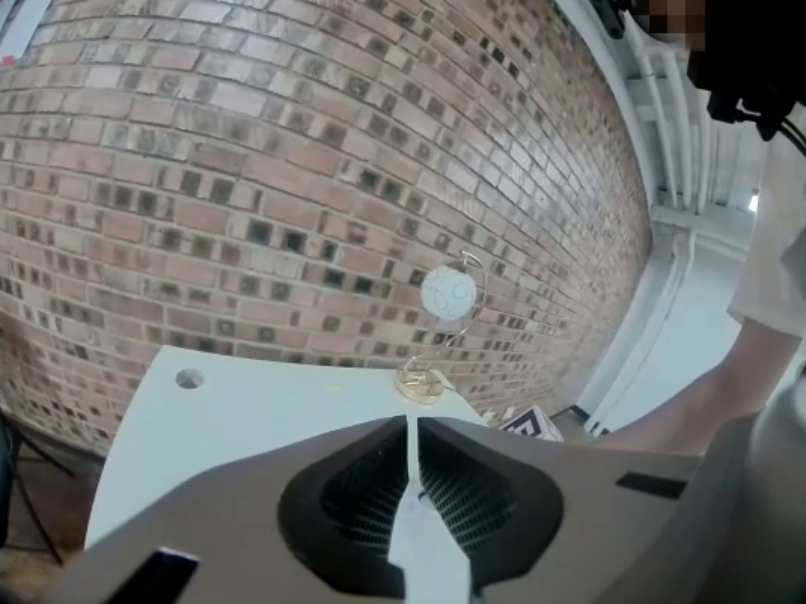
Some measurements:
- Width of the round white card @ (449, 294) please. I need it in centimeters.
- 13.0 centimeters
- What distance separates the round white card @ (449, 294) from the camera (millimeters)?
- 519 millimeters
